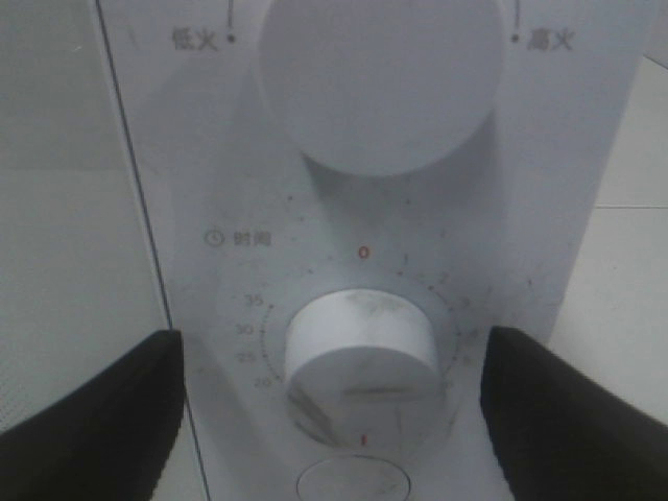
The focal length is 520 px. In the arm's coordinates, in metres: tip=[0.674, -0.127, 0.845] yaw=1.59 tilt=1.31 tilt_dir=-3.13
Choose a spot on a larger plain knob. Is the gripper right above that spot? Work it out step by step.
Larger plain knob: pixel (382, 77)
Going straight down, the gripper lands at: (335, 366)
Gap right in the picture ≈ 0.004 m
Gap up in the picture ≈ -0.004 m
Picture right, in the arm's axes = (cos(yaw), sin(yaw)) = (cos(1.59), sin(1.59)) = (-0.019, 1.000)
Picture up, in the arm's axes = (-sin(yaw), cos(yaw)) = (-1.000, -0.019)
Move = gap right * picture right + gap up * picture up = 0.004 * (-0.019, 1.000) + (-0.004) * (-1.000, -0.019) = (0.004, 0.004) m
New position = tip + move = (0.674, -0.127) + (0.004, 0.004) = (0.678, -0.123) m
Length of the move = sqrt(0.004^2 + 0.004^2) = 0.006 m
Lined up (within 0.02 m)? 0.006 < 0.02, so yes
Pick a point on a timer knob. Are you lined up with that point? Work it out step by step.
Timer knob: pixel (360, 359)
Going straight down, the gripper lands at: (335, 366)
Gap right in the picture ≈ 0.005 m
Gap up in the picture ≈ -0.006 m
Picture right, in the arm's axes = (cos(yaw), sin(yaw)) = (cos(1.59), sin(1.59)) = (-0.019, 1.000)
Picture up, in the arm's axes = (-sin(yaw), cos(yaw)) = (-1.000, -0.019)
Move = gap right * picture right + gap up * picture up = 0.005 * (-0.019, 1.000) + (-0.006) * (-1.000, -0.019) = (0.006, 0.005) m
New position = tip + move = (0.674, -0.127) + (0.006, 0.005) = (0.680, -0.122) m
Length of the move = sqrt(0.006^2 + 0.005^2) = 0.008 m
Lined up (within 0.02 m)? 0.008 < 0.02, so yes
